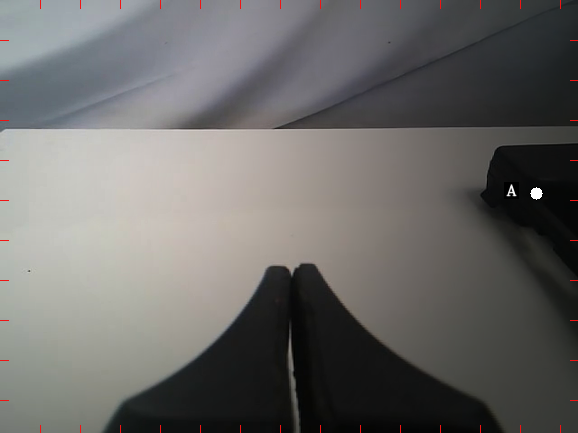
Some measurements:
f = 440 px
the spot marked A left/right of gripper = right
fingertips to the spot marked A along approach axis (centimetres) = 30
